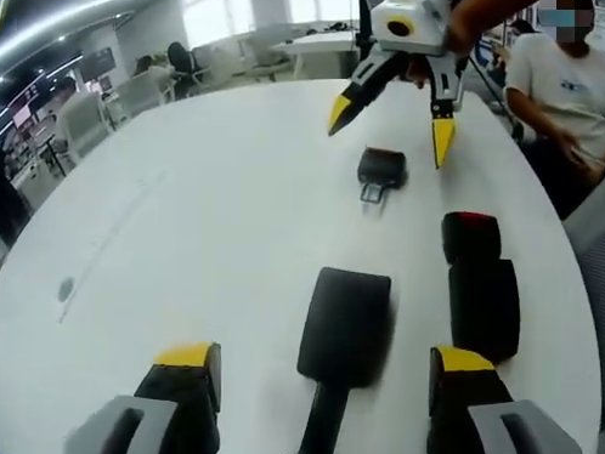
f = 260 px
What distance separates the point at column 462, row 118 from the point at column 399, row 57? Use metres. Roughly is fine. It comes to 0.24 m.
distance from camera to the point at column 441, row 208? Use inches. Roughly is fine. The camera is 9 in from the point at column 441, row 208.
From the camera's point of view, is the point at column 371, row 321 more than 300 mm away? No.
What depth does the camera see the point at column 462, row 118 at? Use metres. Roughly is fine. Approximately 0.38 m.
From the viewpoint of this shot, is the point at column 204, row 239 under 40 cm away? Yes.
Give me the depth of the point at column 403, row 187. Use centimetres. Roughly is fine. 26 cm or so.
